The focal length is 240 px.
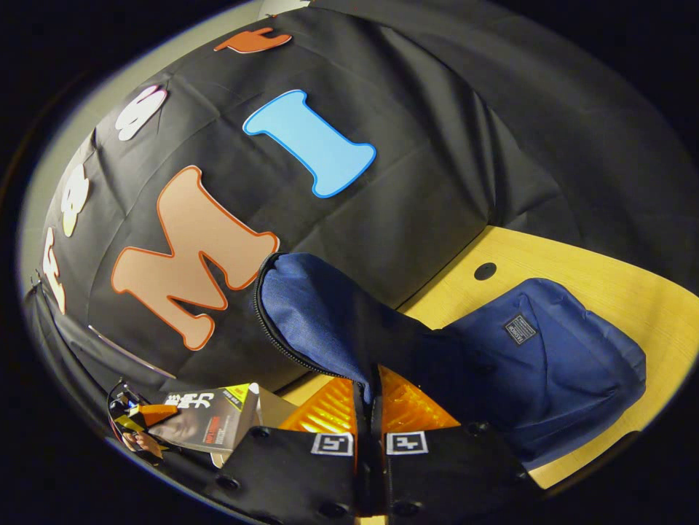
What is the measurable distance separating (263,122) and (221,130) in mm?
98

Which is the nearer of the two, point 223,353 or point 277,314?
point 277,314

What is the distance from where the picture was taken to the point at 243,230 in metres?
0.413

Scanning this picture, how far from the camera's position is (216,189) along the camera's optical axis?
1.267 ft

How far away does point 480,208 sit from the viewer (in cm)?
51.6

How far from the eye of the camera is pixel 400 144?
43.6 cm

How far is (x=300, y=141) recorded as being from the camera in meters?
0.407

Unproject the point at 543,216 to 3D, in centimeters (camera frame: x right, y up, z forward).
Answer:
(54.7, 15.7, 48.0)

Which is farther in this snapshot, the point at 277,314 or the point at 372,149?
the point at 372,149

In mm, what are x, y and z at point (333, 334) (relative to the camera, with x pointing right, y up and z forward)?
(-9, -42, 116)

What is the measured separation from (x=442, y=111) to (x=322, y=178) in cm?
34.9

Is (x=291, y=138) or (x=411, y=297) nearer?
(x=291, y=138)

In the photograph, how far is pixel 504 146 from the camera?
1.440ft

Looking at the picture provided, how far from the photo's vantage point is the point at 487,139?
438 mm

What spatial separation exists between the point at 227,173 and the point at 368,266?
0.367 metres

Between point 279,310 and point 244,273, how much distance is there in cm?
34.8

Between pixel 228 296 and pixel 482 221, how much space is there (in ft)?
2.097

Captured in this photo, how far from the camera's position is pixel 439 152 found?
0.449m

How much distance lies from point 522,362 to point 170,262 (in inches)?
24.76

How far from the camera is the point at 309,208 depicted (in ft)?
1.431

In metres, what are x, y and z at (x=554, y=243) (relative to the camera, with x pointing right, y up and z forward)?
(0.435, 0.050, 0.353)
